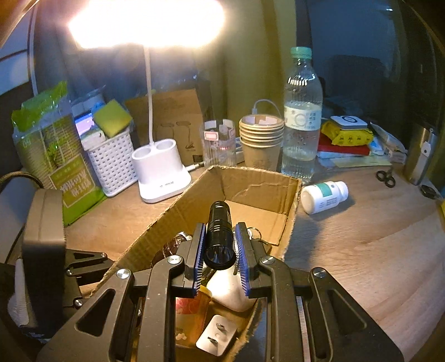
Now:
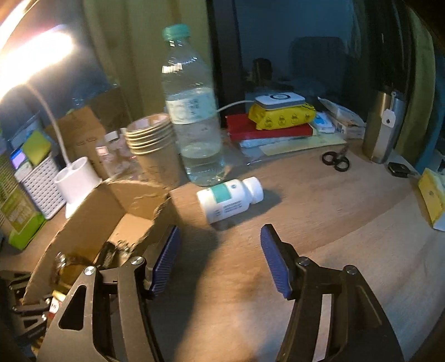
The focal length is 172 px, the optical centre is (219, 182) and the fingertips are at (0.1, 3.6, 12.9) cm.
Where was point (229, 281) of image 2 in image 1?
[330, 258]
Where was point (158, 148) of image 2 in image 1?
[271, 145]
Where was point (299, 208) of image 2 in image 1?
[365, 210]
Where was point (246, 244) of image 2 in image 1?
[337, 232]
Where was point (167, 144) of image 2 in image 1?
[278, 143]
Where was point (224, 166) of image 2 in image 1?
[311, 170]
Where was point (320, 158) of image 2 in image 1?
[375, 175]
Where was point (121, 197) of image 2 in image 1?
[232, 183]
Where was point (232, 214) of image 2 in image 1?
[328, 208]
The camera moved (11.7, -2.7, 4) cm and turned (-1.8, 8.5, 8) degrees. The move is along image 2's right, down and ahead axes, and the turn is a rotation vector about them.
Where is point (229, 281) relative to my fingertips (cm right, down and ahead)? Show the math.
Same point in image 1: (330, 258)
Lens distortion: too large to triangulate
Estimated depth: about 15.4 cm
Right of the camera: about 1.0 cm
Down from the camera: about 10.1 cm
From the fingertips = (right, down, depth) - fingertips = (1.0, 10.1, 15.4) - (0.1, 3.6, 12.9) = (0.9, 6.5, 2.5) cm
If I closed now, would that point be between the fingertips? no
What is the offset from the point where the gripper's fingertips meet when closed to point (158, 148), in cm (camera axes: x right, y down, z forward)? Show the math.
Same point in image 1: (271, 145)
Lens distortion: too large to triangulate
Estimated depth: about 21.7 cm
Right of the camera: about -8.3 cm
Down from the camera: about -4.6 cm
From the fingertips = (right, down, depth) - fingertips = (-8.3, -4.6, 21.7) - (0.1, 3.6, 12.9) = (-8.4, -8.2, 8.8) cm
If I closed now, would that point be between the fingertips? no
